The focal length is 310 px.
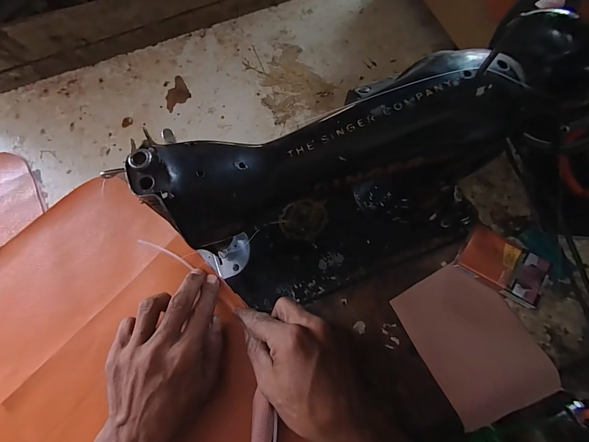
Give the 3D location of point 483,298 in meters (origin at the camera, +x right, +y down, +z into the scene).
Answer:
(0.208, 0.084, 0.344)

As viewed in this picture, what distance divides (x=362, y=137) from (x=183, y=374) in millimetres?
249

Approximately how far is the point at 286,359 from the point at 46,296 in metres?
0.289

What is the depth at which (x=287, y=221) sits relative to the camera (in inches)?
14.60

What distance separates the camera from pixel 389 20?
0.458 meters

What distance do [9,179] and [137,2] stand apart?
33.1 centimetres

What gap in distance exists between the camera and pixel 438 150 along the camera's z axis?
22.0 cm

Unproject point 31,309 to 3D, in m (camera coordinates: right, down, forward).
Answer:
(-0.292, 0.098, 0.338)

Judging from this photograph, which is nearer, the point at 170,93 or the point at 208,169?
the point at 208,169

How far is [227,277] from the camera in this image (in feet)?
1.145

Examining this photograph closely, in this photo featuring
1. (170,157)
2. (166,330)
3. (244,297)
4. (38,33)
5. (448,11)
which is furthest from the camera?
(38,33)

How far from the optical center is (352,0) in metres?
0.470

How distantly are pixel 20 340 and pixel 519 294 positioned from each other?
20.80 inches

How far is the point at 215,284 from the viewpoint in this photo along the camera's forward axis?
1.110 ft

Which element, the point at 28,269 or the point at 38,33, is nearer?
the point at 28,269

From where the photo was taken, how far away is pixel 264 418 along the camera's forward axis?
28.4 cm

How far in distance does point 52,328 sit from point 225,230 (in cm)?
26.6

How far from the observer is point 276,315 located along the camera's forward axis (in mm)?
308

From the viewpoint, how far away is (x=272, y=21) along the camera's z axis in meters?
0.461

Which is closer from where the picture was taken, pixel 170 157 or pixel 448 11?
pixel 170 157

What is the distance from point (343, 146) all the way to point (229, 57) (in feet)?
1.076

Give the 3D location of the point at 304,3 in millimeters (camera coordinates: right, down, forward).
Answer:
(15, -338, 471)

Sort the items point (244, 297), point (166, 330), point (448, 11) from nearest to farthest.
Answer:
1. point (166, 330)
2. point (244, 297)
3. point (448, 11)
